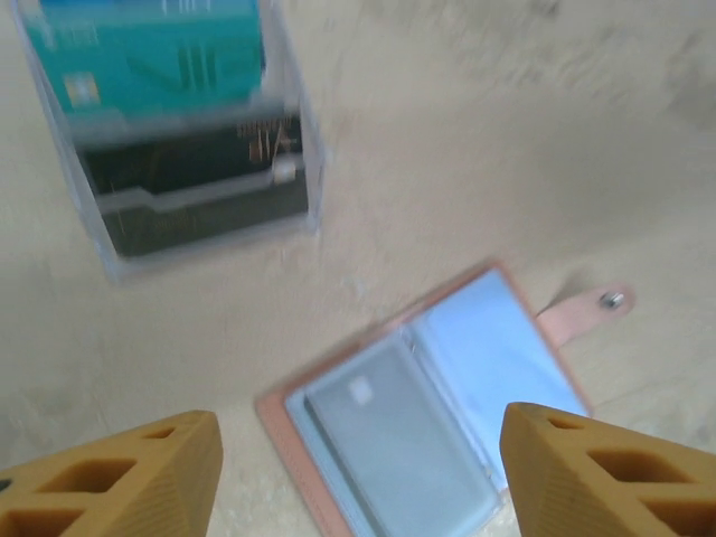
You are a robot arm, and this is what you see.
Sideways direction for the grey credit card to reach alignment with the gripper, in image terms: left.
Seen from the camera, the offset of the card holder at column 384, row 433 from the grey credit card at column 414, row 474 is 0.6 inches left, 0.8 inches up and 0.0 inches forward.
